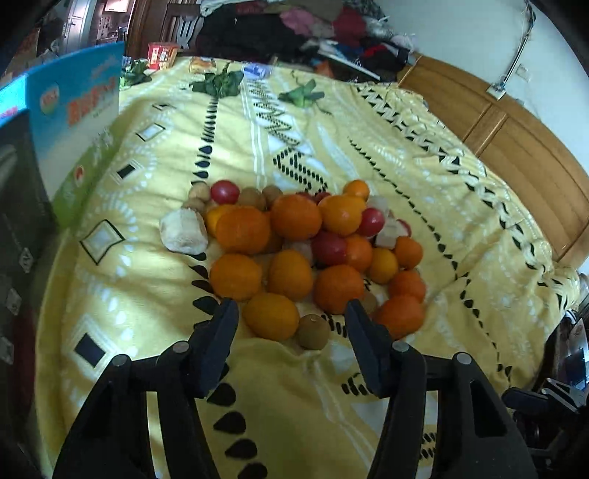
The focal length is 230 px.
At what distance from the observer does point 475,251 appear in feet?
0.99

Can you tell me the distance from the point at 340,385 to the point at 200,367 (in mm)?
111

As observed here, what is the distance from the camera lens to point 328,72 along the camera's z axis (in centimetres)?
108.6

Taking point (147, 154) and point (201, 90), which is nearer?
point (147, 154)

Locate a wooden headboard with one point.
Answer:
[515, 140]

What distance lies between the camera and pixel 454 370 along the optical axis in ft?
0.18

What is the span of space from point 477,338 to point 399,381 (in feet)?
0.82

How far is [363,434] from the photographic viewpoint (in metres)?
0.10

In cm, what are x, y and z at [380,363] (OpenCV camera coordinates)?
(3.0, 4.0, 6.6)

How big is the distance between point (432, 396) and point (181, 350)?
7.90 inches

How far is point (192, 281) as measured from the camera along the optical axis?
0.487 feet

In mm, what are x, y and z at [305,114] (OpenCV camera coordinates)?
(29, -327, 496)

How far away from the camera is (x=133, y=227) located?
0.16m

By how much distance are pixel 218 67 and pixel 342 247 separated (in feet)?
3.08

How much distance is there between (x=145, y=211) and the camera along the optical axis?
0.562 ft

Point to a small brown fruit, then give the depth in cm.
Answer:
[313,331], 15.5 cm

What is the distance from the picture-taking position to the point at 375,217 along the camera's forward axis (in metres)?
0.20

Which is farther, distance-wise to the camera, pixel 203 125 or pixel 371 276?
pixel 203 125

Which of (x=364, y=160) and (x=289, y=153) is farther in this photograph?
(x=364, y=160)

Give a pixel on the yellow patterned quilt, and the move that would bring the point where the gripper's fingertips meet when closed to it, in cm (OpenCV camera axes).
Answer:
[423, 192], offset (27.1, -14.7, 27.9)
